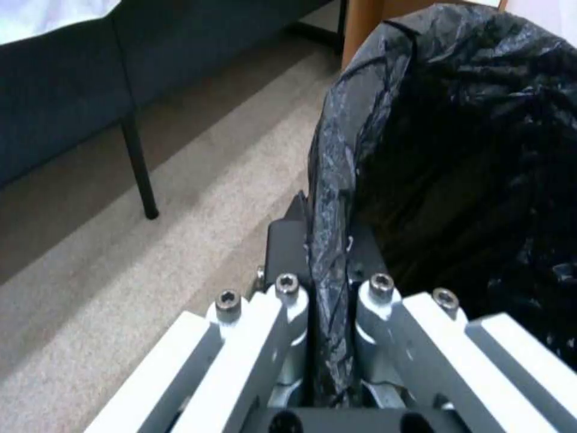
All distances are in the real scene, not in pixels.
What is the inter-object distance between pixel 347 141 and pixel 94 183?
760 mm

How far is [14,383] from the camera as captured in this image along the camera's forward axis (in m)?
0.430

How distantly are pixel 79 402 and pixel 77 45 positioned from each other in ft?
1.242

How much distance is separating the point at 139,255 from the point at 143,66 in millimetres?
267

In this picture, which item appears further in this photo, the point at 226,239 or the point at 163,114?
the point at 163,114

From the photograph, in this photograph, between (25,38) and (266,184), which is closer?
(25,38)

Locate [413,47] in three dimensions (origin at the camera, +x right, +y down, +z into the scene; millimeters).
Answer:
(60, -60, 139)

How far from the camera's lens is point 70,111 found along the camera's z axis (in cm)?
42.0

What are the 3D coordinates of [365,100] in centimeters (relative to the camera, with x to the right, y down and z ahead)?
(3.3, -3.7, 12.4)

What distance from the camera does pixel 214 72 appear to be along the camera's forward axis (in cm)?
107.4

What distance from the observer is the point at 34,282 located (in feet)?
1.741

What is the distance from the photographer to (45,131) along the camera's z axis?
401mm

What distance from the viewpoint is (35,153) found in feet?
1.309

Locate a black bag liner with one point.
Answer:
(456,150)

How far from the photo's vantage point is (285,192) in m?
0.706

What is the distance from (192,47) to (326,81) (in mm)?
629

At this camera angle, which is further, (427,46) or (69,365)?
(69,365)

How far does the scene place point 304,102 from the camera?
3.216 feet
